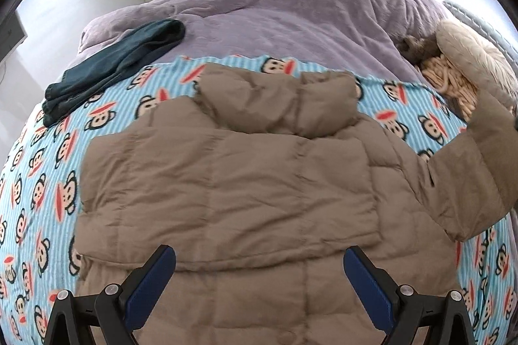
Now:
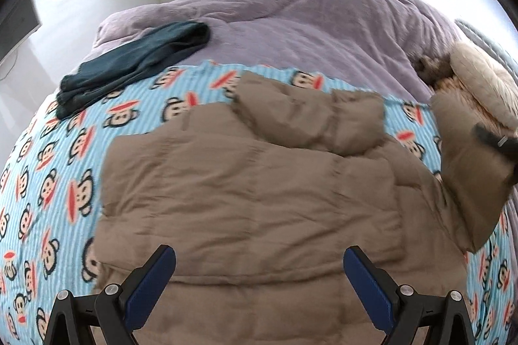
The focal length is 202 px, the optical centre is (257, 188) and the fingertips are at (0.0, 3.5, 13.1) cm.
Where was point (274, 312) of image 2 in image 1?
[233, 299]
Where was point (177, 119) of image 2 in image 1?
[145, 116]
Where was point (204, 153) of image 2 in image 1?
[164, 145]
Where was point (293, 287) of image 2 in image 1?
[252, 274]
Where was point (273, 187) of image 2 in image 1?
[229, 173]
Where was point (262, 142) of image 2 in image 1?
[223, 130]
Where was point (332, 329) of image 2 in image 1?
[296, 319]
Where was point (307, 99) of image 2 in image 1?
[270, 83]
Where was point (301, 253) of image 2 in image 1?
[258, 239]
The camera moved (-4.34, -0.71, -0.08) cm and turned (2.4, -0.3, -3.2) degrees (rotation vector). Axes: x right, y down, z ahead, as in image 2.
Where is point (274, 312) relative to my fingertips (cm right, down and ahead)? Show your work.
Match in image 1: (233, 299)
Lens distortion: too large to triangulate
Depth by eye ≈ 16.4 cm
Right of the camera ≈ 1.6 cm
Down from the camera ≈ 11.6 cm
From the fingertips = (right, down, depth) − fingertips = (1.6, 11.6, 16.4) − (0.0, 3.5, 13.1) = (1.6, 8.1, 3.3) cm
Between the fingers? no
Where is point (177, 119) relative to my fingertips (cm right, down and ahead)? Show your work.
Match in image 1: (145, 116)
Lens distortion: too large to triangulate
Depth by eye ≈ 24.2 cm
Right of the camera ≈ -10.6 cm
Down from the camera ≈ -9.1 cm
From the fingertips = (right, down, depth) − fingertips = (-10.6, -9.1, 24.2) − (0.0, 3.5, 13.1) = (-10.6, -12.6, 11.1) cm
Between the fingers? no
